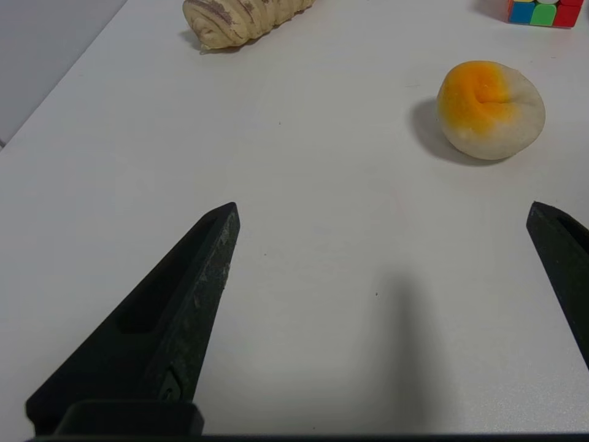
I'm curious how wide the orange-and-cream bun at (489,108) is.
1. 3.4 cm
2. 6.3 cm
2
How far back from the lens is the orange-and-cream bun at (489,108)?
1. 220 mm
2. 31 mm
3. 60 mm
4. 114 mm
1
